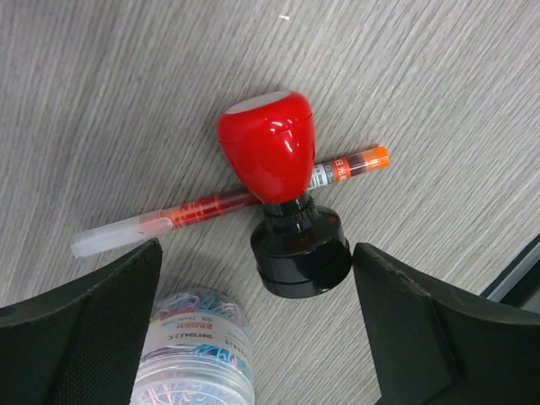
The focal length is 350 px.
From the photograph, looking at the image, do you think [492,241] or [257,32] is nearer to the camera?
[257,32]

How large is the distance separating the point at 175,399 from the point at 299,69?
0.141 m

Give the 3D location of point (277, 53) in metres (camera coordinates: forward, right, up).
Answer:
(0.137, 0.003, 0.058)

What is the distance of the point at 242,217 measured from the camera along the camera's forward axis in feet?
0.545

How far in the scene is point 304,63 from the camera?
0.458 ft

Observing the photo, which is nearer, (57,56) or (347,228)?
(57,56)

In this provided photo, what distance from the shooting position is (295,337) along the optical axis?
0.668 feet

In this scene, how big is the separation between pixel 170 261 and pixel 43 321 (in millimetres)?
103

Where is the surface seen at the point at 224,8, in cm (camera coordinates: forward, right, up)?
(12.8, -1.7, 7.1)

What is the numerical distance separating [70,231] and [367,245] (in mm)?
132

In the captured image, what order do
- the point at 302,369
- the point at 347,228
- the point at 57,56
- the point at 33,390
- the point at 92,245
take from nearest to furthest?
the point at 33,390, the point at 57,56, the point at 92,245, the point at 347,228, the point at 302,369

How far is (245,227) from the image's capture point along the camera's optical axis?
0.168m

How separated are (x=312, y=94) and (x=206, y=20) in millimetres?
50

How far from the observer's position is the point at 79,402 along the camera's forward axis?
0.082 metres

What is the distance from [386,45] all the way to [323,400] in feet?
0.703

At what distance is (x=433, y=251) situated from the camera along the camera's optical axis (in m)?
0.187

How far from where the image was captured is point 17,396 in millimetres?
63

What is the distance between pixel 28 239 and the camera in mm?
159

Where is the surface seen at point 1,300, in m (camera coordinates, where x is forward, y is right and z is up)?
(0.171, -0.133, -0.048)

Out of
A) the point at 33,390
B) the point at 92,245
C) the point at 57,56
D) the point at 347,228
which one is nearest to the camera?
the point at 33,390

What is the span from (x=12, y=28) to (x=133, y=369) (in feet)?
0.416

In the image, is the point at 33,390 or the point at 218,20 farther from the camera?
the point at 218,20

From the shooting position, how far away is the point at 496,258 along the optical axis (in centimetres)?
19.5
